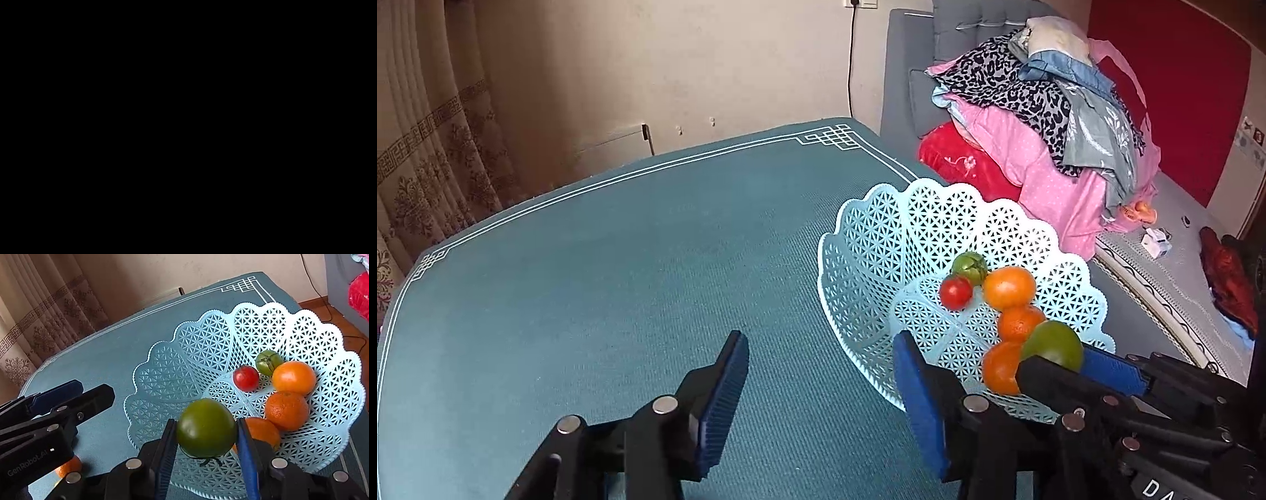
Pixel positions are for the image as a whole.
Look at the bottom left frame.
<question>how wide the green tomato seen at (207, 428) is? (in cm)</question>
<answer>3.3 centimeters.</answer>
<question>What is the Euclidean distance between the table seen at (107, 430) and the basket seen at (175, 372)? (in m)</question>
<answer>0.128 meters.</answer>
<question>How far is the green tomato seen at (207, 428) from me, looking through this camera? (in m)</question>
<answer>0.101 meters.</answer>
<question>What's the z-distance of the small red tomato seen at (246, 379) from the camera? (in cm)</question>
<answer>20.2 centimeters.</answer>
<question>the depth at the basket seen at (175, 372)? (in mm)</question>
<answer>237 millimeters.</answer>
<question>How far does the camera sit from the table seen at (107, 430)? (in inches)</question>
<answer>9.9 inches.</answer>
